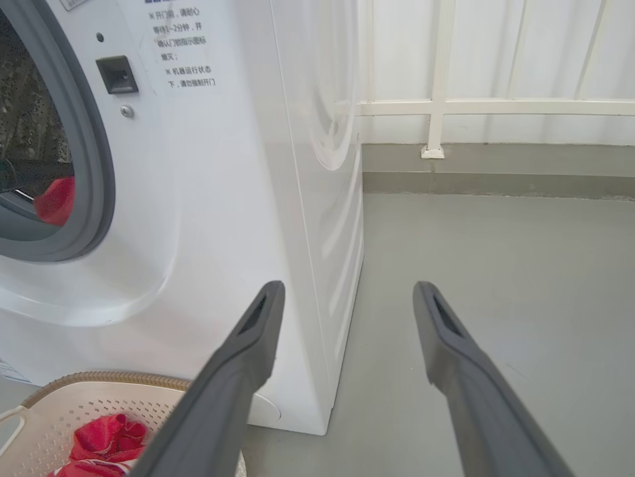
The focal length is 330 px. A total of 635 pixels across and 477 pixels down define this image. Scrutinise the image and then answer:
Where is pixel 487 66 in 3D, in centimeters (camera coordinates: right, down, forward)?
(53.8, -54.6, 103.5)

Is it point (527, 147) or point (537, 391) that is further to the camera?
point (527, 147)

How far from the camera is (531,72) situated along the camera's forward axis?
100.3 centimetres

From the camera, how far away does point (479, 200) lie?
979 millimetres

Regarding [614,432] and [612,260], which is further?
[612,260]

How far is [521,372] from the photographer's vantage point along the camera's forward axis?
0.503 m

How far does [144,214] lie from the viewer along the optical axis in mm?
290

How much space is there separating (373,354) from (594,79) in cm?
108.7

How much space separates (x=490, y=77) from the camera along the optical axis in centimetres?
104.7

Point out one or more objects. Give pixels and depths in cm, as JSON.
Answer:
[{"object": "white rail", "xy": [437, 106], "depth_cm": 103.8}]

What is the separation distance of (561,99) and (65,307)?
1343 millimetres

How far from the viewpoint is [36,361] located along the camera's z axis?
1.594ft

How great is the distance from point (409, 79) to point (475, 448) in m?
1.206

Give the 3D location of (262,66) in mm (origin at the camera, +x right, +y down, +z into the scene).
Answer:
(-33, -103, 205)

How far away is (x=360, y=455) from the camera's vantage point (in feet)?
1.409

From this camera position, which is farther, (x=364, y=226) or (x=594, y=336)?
(x=364, y=226)

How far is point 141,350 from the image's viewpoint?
0.387 meters

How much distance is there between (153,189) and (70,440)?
41.3 centimetres
